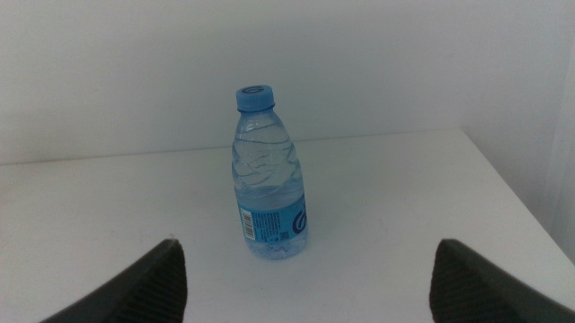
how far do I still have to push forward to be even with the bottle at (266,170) 0.227 m
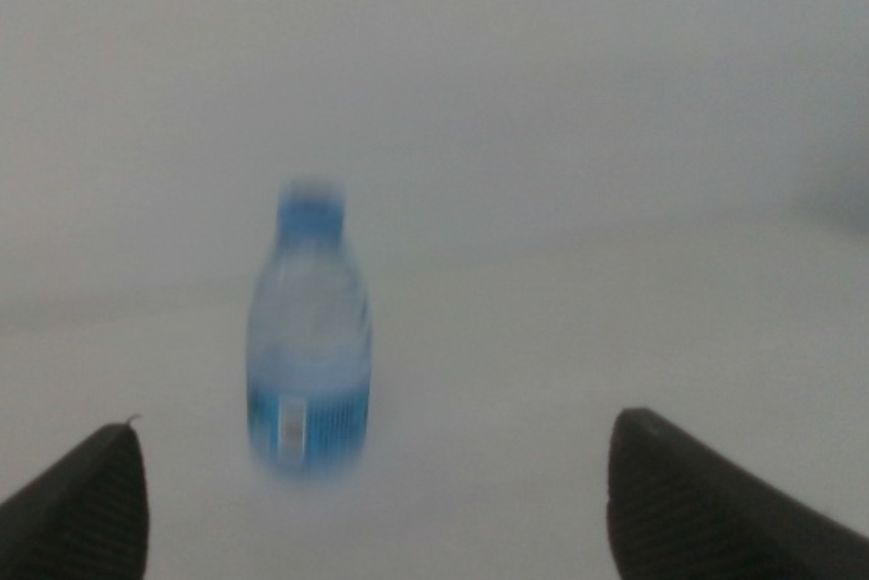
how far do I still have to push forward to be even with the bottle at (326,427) 0.236 m
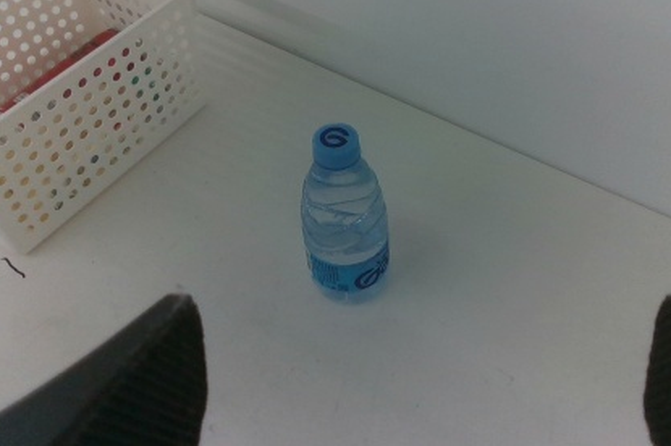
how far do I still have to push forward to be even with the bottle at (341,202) 0.368 m
